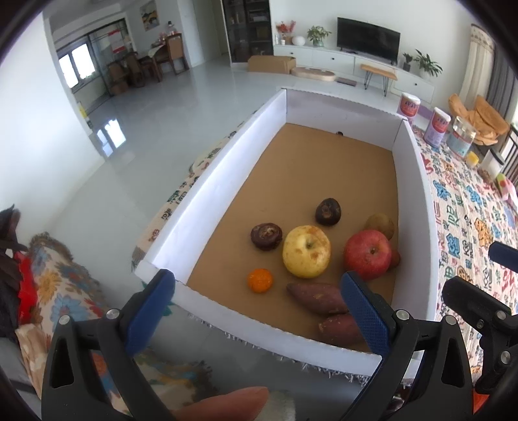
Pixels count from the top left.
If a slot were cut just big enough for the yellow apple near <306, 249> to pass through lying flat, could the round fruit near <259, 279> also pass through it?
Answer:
yes
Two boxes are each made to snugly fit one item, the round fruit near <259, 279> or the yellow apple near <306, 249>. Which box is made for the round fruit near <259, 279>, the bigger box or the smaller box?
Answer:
the smaller box
